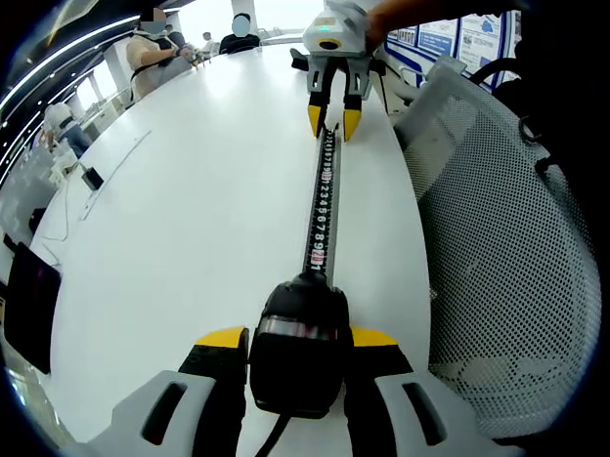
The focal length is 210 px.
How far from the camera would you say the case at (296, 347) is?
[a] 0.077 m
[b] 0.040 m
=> a
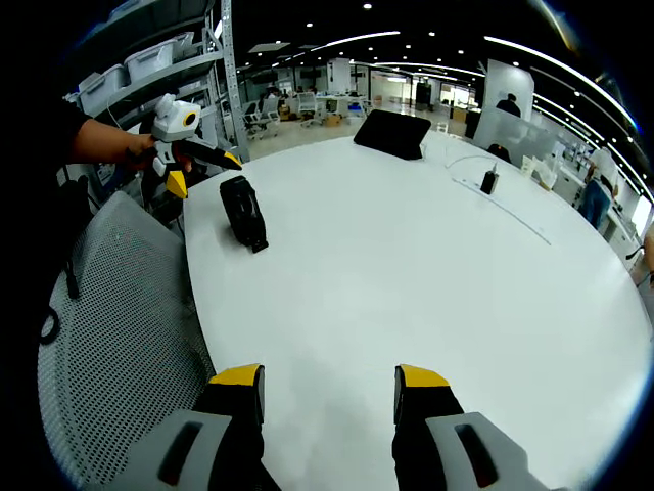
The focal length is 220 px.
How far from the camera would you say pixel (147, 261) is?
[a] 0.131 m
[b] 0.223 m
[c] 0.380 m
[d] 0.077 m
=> b
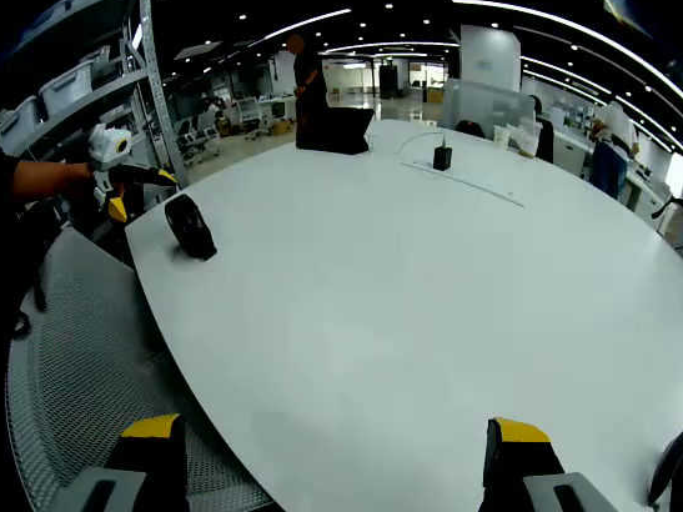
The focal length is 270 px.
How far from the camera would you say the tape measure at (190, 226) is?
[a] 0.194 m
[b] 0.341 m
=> b
